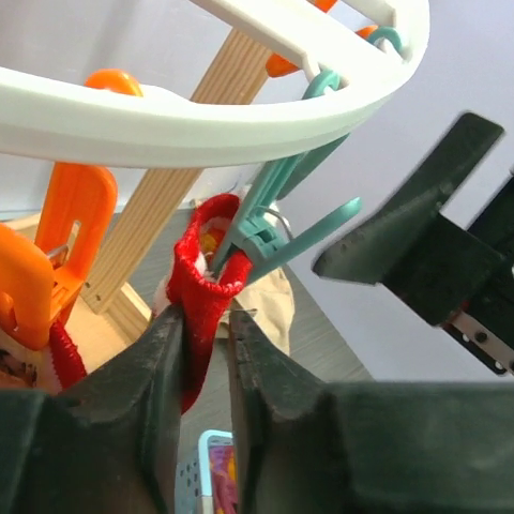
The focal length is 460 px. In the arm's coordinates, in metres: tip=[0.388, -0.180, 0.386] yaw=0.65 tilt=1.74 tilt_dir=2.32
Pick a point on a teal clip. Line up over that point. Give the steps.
Teal clip: at (251, 236)
Spot straight below the gripper: (203, 315)
Offset right in the image ≈ -0.005 m (measured in the arm's xy plane; from this camera angle, the point appears right of the landing spot)
Offset up in the image ≈ -0.001 m
Image right, in the arm's axes = (cos(yaw), sin(yaw)) = (cos(0.65), sin(0.65)) = (0.796, 0.605)
Image up, in the arm's axes = (-sin(yaw), cos(yaw)) = (-0.605, 0.796)
Move = offset right × image right + offset up × image up = -0.005 × (0.796, 0.605) + (-0.001) × (-0.605, 0.796) = (-0.003, -0.004) m
Goal = tip + move = (0.388, -0.180) + (-0.003, -0.004) = (0.385, -0.184) m
Length of the move = √((-0.003)² + (-0.004)²) = 0.005 m
Lined up before the move (within 0.02 m)? 0.005 < 0.02, so yes
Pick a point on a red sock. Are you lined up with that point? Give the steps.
Red sock: at (200, 293)
Spot straight below the gripper: (203, 315)
Offset right in the image ≈ -0.012 m
Offset up in the image ≈ -0.015 m (measured in the arm's xy plane; from this camera angle, the point appears above the landing spot)
Image right, in the arm's axes = (cos(yaw), sin(yaw)) = (cos(0.65), sin(0.65)) = (0.796, 0.605)
Image up, in the arm's axes = (-sin(yaw), cos(yaw)) = (-0.605, 0.796)
Move = offset right × image right + offset up × image up = -0.012 × (0.796, 0.605) + (-0.015) × (-0.605, 0.796) = (0.000, -0.019) m
Goal = tip + move = (0.388, -0.180) + (0.000, -0.019) = (0.388, -0.199) m
Length of the move = √(0.000² + (-0.019)²) = 0.019 m
Lined up (within 0.02 m)? 0.019 < 0.02, so yes
